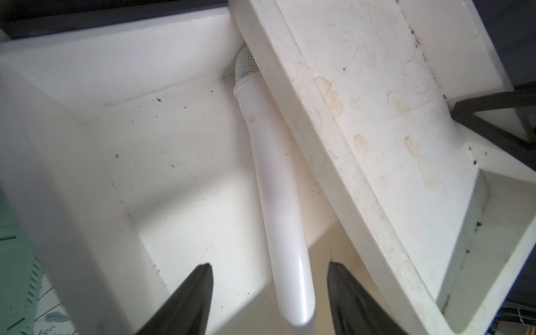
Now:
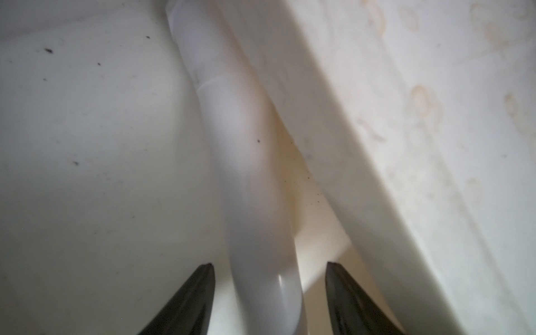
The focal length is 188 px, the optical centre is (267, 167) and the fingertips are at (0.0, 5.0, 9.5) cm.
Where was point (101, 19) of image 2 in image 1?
[192, 83]
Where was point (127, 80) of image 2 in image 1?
[204, 117]
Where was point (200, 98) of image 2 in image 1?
[250, 130]
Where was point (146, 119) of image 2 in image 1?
[213, 140]
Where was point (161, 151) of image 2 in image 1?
[222, 159]
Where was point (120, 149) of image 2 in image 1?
[198, 158]
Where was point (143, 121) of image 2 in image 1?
[211, 141]
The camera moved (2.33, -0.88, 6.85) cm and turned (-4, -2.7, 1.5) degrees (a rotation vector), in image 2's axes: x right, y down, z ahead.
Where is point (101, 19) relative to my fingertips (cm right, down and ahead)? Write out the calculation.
Same point in image 1: (192, 83)
Lens distortion: small
With the camera's turn undone = (192, 83) rotated by (4, 2.7, -1.5) degrees = (197, 70)
Parallax in x = 197 - 101 = 96 px
Pixels from centre = 197 - 267 = -70 px
Depth = (focal length × move right - pixels from centre × move ahead) / parallax = (188 × 2.33 - (-70) × 6.85) / 96 = (438.04 - (-479.5)) / 96 = 917.54 / 96 = 9.6 cm
Right of the camera ≈ -8.5 cm
Down from the camera ≈ -7.1 cm
From the fingertips = (right, down, depth) - fingertips = (-8.5, -7.1, 9.6) - (0.0, 5.0, 9.5) = (-8.5, -12.1, 0.1) cm
Between the fingers? no
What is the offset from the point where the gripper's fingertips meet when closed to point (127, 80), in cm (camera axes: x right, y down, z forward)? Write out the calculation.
Same point in image 1: (204, 117)
Lens distortion: small
With the camera's turn undone = (204, 117) rotated by (4, 2.7, -1.5) degrees = (211, 105)
Parallax in x = 211 - 127 = 84 px
Pixels from centre = 211 - 267 = -56 px
Depth = (focal length × move right - pixels from centre × move ahead) / parallax = (188 × 2.33 - (-56) × 6.85) / 84 = (438.04 - (-383.6)) / 84 = 821.64 / 84 = 9.8 cm
Right of the camera ≈ -7.3 cm
Down from the camera ≈ -4.3 cm
From the fingertips = (right, down, depth) - fingertips = (-7.3, -4.3, 9.8) - (0.0, 5.0, 9.5) = (-7.3, -9.3, 0.3) cm
Between the fingers? no
